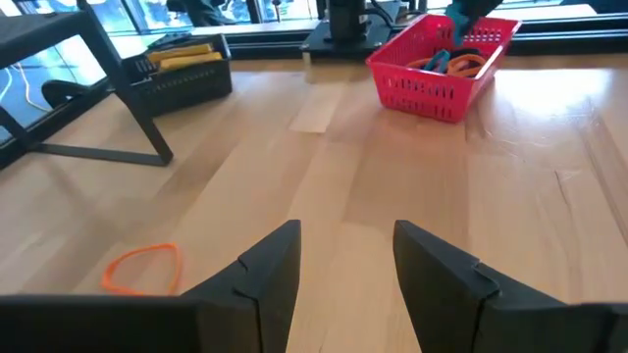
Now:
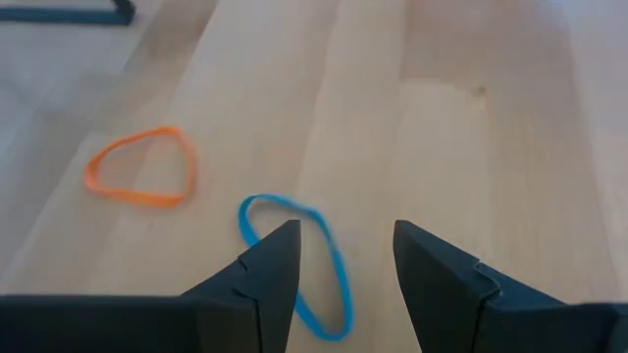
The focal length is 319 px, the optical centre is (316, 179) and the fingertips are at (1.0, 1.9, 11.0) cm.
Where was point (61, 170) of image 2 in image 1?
[87, 270]
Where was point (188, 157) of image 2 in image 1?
[177, 267]
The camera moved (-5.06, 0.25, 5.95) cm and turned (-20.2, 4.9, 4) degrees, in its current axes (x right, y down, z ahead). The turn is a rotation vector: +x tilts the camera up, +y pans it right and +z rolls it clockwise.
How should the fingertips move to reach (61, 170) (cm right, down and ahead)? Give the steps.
Same point in image 1: (87, 270)
Lens distortion: small
Without the rotation = (87, 270) rotated by (20.2, -4.9, -4) degrees = (58, 174)
Parallax in y = 174 − 170 = 4 px, too small to triangulate
Estimated depth ≈ 18.5 cm
Right of the camera ≈ -15.0 cm
Down from the camera ≈ -0.6 cm
From the fingertips = (right, down, depth) − fingertips = (-15.0, -0.6, 18.5) − (1.0, 1.9, 11.0) = (-16.0, -2.5, 7.5) cm
Between the fingers? no
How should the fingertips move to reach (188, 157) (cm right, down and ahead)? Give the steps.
Same point in image 1: (177, 267)
Lens distortion: small
Without the rotation = (177, 267) rotated by (20.2, -4.9, -4) degrees = (152, 164)
Parallax in x = 152 − 188 = -36 px
Pixels from centre = 152 − 316 = -164 px
Depth = (focal length × move right − pixels from centre × move ahead) ÷ parallax = (319 × (-5.06) − (-164) × 5.95) ÷ (-36) = (-1614.14 − (-975.8)) ÷ (-36) = -638.34 ÷ (-36) = 17.7 cm
Right of the camera = (x − centre x) × depth ÷ focal length = (188 − 316) × 17.7 ÷ 319 = -7.1 cm
Down from the camera = (y − centre y) × depth ÷ focal length = (157 − 179) × 17.7 ÷ 319 = -1.2 cm
From the fingertips = (right, down, depth) − fingertips = (-7.1, -1.2, 17.7) − (1.0, 1.9, 11.0) = (-8.1, -3.1, 6.7) cm
Between the fingers? no
